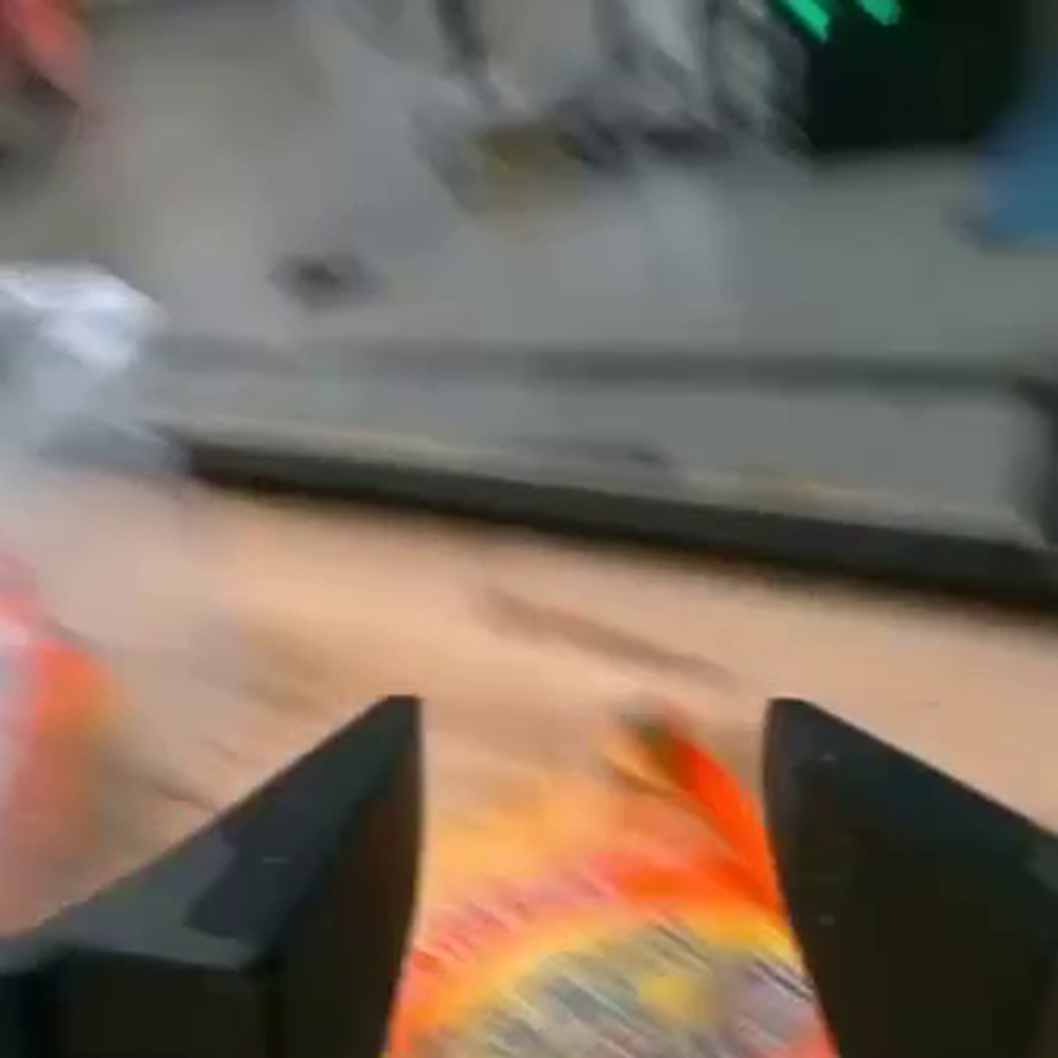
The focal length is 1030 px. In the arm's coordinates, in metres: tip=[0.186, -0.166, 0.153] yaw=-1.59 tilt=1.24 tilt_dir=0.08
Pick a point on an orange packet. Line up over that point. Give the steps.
Orange packet: pixel (618, 971)
Spot straight below the gripper: below the picture
Offset right in the picture ~ -0.018 m
Offset up in the picture ~ 0.039 m
Picture right, in the arm's axes = (cos(yaw), sin(yaw)) = (cos(-1.59), sin(-1.59)) = (-0.019, -1.000)
Picture up, in the arm's axes = (-sin(yaw), cos(yaw)) = (1.000, -0.019)
Move = offset right * picture right + offset up * picture up = -0.018 * (-0.019, -1.000) + 0.039 * (1.000, -0.019) = (0.039, 0.017) m
Goal = tip + move = (0.186, -0.166) + (0.039, 0.017) = (0.225, -0.149) m
Distance to move = sqrt(0.039**2 + 0.017**2) = 0.043 m
Lined up to begin with (within 0.02 m)? 0.043 >= 0.02, so no
